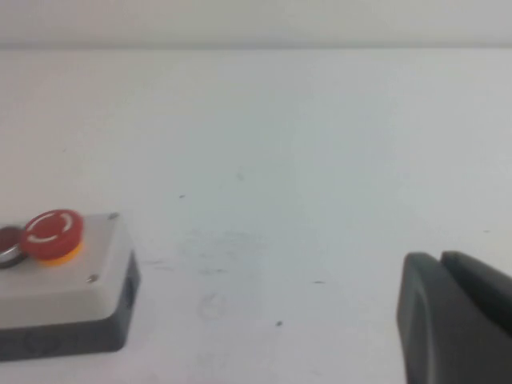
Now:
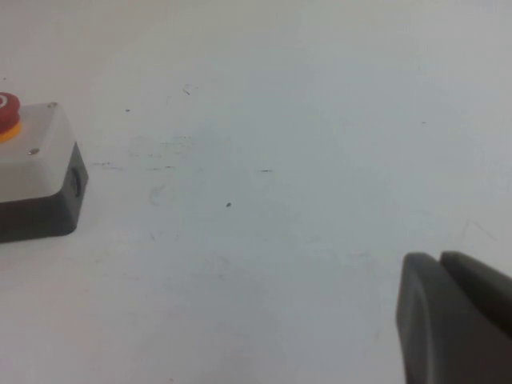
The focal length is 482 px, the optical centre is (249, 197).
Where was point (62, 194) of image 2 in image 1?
[115, 314]
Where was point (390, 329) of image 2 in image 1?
out of view
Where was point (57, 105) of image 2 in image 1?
[117, 216]
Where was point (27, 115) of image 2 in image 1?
[88, 229]
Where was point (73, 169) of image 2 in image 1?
[127, 280]
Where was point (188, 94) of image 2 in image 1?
[241, 180]
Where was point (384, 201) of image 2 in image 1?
hidden
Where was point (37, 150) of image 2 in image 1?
[96, 276]
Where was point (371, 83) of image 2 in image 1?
[431, 178]
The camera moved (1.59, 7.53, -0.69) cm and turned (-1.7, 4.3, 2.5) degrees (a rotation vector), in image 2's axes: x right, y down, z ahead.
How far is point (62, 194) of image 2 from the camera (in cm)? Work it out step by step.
Same point in image 1: (115, 314)
Lens distortion: small
With the camera's turn undone = (115, 314) rotated by (1.7, -4.3, -2.5) degrees = (81, 308)
Shift in y = 308 - 194 = 114 px
Pixels from centre = 308 - 197 = 111 px
Depth = (focal length · move down - pixels from centre · move ahead) / shift = (482 · 7.53 - 111 · (-0.69)) / 114 = (3629.46 - (-76.59)) / 114 = 3706.05 / 114 = 32.5 cm
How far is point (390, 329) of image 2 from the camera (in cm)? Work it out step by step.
Same point in image 1: out of view, so can't triangulate
Estimated depth ≈ 26.4 cm
